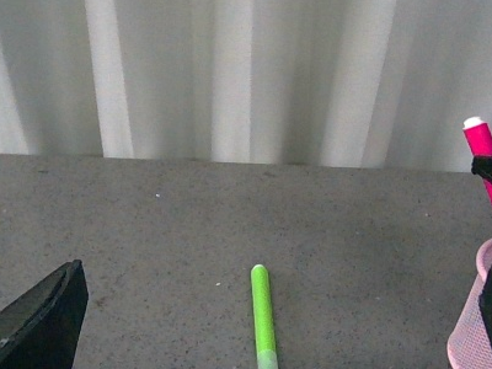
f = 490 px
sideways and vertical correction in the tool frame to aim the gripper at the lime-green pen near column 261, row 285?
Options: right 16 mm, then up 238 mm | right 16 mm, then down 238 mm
right 16 mm, then down 238 mm
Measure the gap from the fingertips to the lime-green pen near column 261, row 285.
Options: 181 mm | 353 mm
353 mm
